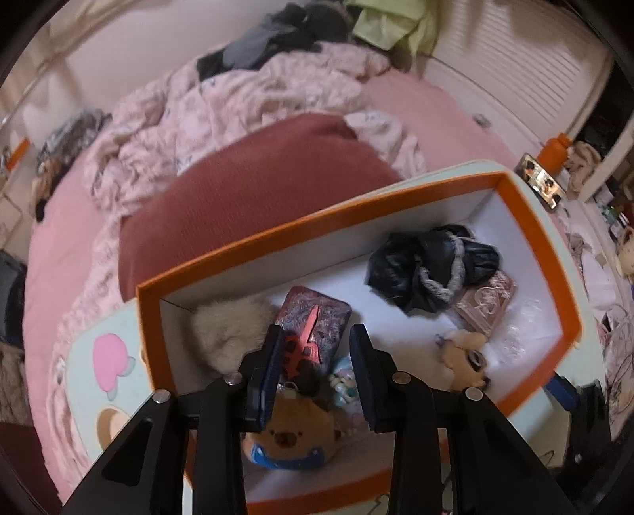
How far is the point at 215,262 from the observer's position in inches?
4.04

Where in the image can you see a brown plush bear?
(293, 440)

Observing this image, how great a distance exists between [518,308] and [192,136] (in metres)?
0.550

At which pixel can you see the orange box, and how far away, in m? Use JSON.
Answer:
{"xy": [357, 214], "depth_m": 0.106}

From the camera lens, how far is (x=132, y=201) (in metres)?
0.308

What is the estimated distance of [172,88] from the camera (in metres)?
0.574

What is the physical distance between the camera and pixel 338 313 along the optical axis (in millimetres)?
128

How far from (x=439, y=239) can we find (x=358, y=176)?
0.339 ft

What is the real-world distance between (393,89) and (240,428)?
0.879 meters

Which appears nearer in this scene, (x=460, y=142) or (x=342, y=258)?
(x=342, y=258)

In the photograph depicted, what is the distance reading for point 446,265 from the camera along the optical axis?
11.9 centimetres

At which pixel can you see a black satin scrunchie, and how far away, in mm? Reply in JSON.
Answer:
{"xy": [428, 269], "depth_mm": 122}

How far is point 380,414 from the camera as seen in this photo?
61mm

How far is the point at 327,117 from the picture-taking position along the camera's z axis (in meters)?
0.249

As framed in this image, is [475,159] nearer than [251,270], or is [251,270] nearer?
[251,270]

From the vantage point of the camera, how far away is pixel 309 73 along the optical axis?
51.4 cm

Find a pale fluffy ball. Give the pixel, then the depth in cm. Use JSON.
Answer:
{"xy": [230, 333], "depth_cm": 12.0}

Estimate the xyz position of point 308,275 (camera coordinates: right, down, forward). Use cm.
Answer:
(-0.5, 0.5, 15.3)

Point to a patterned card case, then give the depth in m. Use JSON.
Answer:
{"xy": [317, 313], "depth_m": 0.128}

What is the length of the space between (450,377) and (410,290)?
65 mm

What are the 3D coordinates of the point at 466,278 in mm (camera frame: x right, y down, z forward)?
(87, 6, 122)

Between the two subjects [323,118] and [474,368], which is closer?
[474,368]

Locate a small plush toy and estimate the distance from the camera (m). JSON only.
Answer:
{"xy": [468, 357], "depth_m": 0.117}
